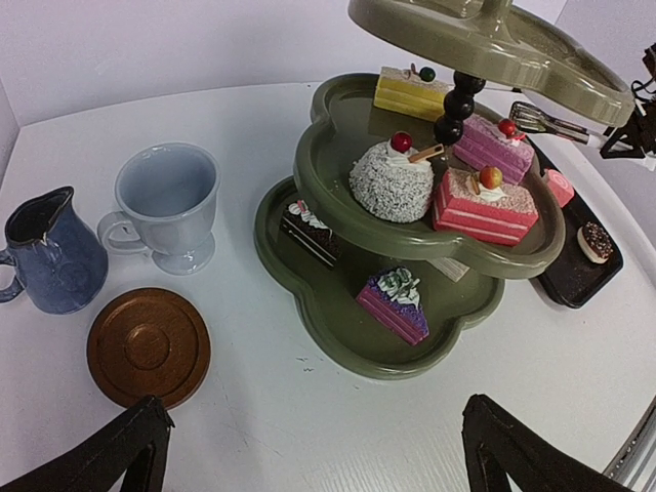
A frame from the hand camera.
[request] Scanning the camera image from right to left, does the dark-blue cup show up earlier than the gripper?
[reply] no
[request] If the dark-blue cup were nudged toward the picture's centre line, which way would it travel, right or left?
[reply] right
